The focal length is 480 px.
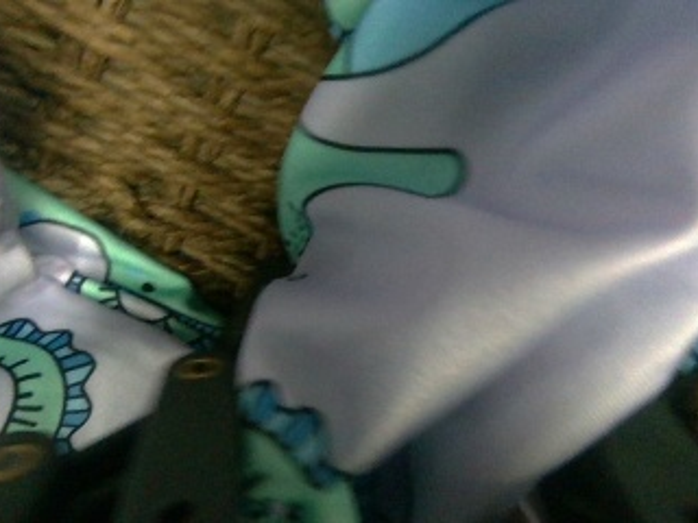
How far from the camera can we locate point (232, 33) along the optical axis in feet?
0.279

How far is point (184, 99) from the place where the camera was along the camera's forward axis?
0.088m

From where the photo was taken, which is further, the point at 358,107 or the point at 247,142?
the point at 247,142

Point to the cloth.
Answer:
(522, 242)

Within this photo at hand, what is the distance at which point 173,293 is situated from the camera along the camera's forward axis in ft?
0.322

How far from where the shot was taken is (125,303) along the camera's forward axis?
0.085 metres

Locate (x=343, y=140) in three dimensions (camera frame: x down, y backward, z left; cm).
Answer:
(-1.9, -7.5, 0.1)

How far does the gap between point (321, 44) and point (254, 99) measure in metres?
0.016

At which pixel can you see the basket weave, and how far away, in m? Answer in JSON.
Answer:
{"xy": [149, 131], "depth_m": 0.090}

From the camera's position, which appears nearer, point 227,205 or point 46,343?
point 46,343

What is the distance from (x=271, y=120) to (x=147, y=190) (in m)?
0.029

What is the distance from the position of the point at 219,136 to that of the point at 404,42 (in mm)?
42

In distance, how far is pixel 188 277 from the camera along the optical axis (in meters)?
0.103

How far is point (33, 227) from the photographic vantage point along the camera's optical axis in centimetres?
8.8

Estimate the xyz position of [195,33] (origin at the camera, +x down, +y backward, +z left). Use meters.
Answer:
(-0.041, -0.084, 0.028)

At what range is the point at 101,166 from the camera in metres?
0.091

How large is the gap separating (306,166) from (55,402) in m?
0.056

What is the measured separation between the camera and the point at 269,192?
0.331 ft
